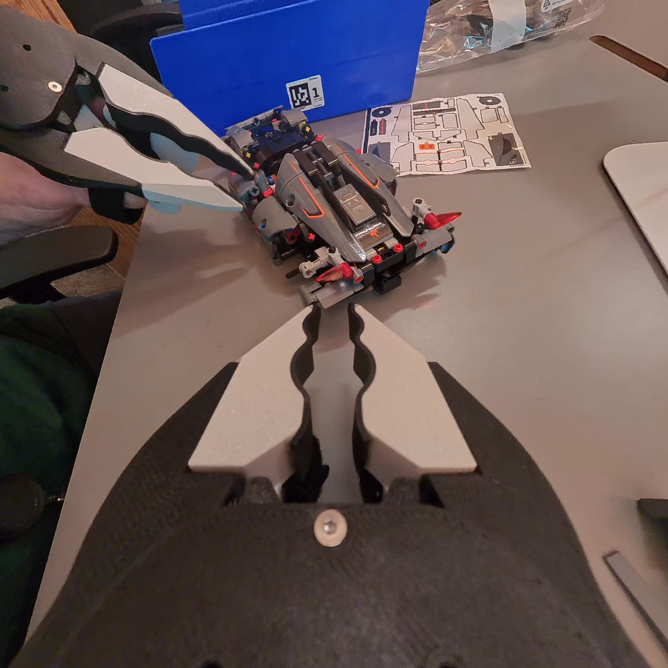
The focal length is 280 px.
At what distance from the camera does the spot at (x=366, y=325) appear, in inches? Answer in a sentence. The distance from the camera to the spot at (x=366, y=325) is 4.5 inches.
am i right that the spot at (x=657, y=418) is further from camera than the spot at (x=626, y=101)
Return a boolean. False
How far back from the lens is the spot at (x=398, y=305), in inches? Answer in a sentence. From the viewpoint of this photo, the spot at (x=398, y=305) is 8.3 inches away.
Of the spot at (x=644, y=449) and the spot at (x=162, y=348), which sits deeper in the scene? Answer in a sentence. Of the pair the spot at (x=644, y=449) and the spot at (x=162, y=348), the one farther out is the spot at (x=162, y=348).
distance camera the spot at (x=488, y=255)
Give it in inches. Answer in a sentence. The picture puts the spot at (x=488, y=255) at a depth of 8.7 inches.
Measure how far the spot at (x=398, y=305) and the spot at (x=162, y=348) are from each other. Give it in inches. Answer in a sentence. The straight-line distance between the spot at (x=398, y=305) and the spot at (x=162, y=348) is 7.3 inches.
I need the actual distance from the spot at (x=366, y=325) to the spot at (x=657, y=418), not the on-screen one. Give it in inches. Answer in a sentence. A string stretched from the spot at (x=366, y=325) to the spot at (x=657, y=418) would measure 6.9 inches.
